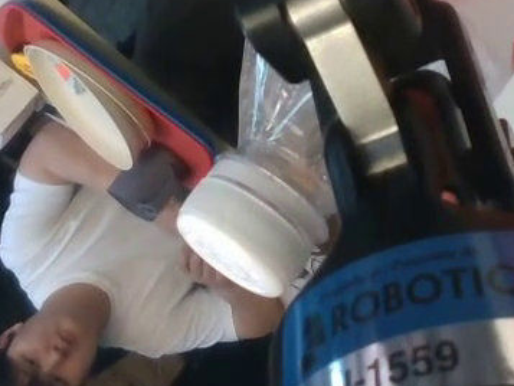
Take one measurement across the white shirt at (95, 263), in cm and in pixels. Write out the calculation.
Actual size ≈ 53.8 cm
Opposite edges: (6, 215), (236, 339)
Size in pixels = √((236 − 6)² + (339 − 215)²) = 261 px
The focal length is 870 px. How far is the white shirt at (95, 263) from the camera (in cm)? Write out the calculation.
Depth = focal length × actual size ÷ size in pixels = 870 × 53.8 ÷ 261 = 179.3 cm
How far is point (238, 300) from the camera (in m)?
1.767
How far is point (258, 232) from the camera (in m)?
0.205
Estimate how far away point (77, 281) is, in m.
1.754
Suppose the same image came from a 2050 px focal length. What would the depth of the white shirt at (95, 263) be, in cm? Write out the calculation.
Depth = focal length × actual size ÷ size in pixels = 2050 × 53.8 ÷ 261 = 422.6 cm
